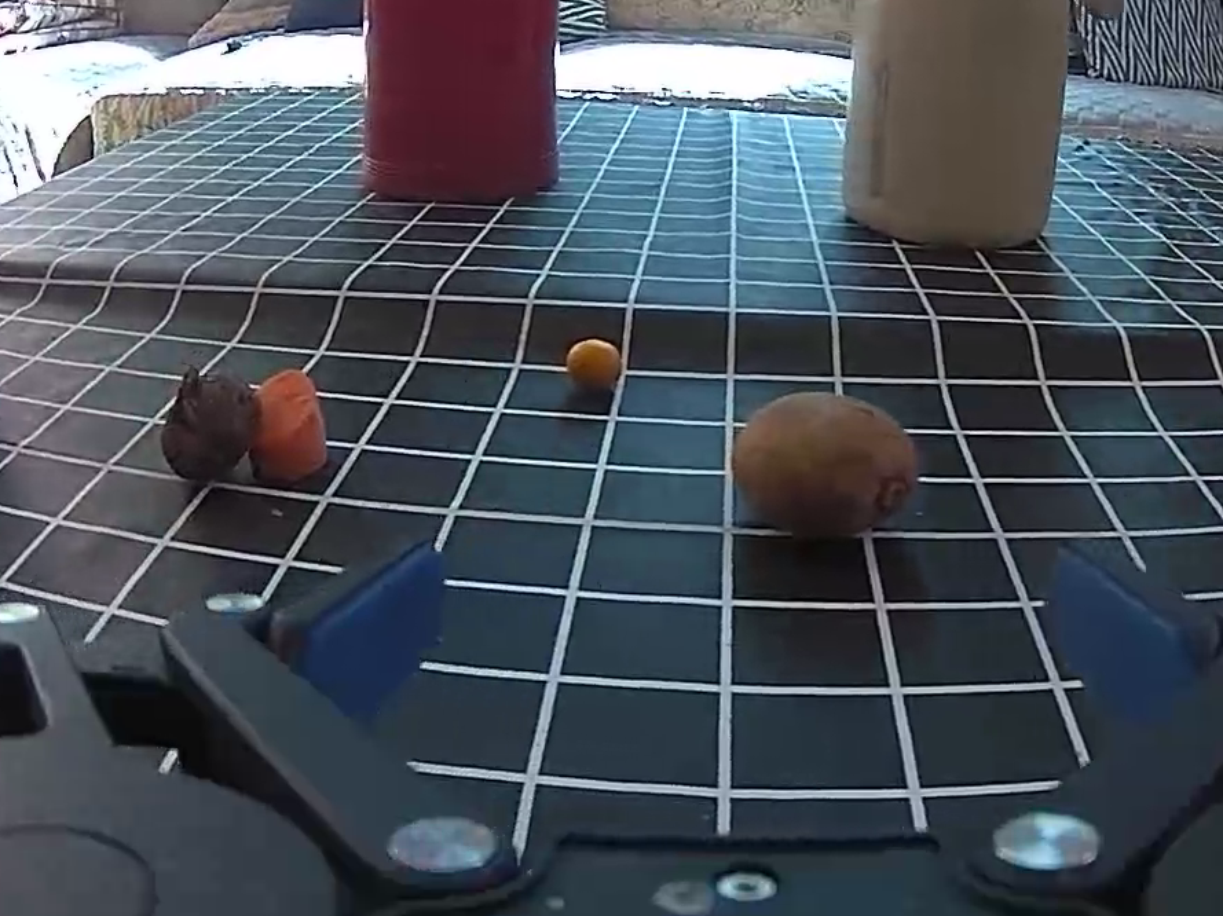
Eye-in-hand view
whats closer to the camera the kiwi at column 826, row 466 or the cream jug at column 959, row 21 The kiwi.
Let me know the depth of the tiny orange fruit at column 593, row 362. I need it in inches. 16.2in.
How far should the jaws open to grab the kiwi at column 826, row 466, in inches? 2.3in.
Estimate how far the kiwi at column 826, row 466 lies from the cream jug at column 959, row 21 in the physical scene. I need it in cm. 31.3cm.
